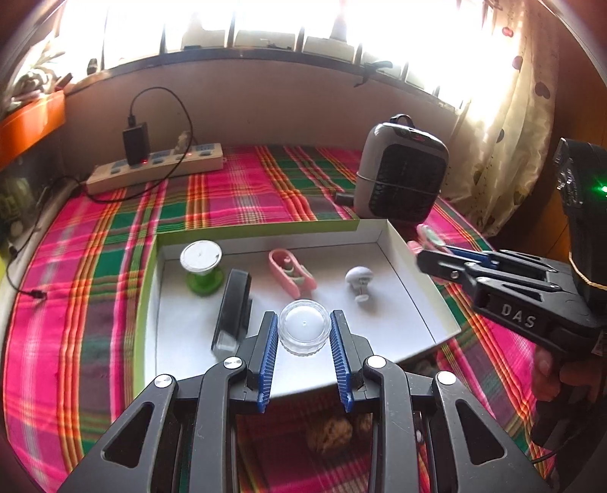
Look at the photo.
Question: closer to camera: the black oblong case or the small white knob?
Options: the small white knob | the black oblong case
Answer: the black oblong case

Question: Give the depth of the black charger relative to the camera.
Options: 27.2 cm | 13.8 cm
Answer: 27.2 cm

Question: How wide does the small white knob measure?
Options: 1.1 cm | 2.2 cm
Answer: 2.2 cm

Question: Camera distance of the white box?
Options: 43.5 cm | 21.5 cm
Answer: 21.5 cm

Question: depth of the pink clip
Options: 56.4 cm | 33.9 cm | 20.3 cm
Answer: 20.3 cm

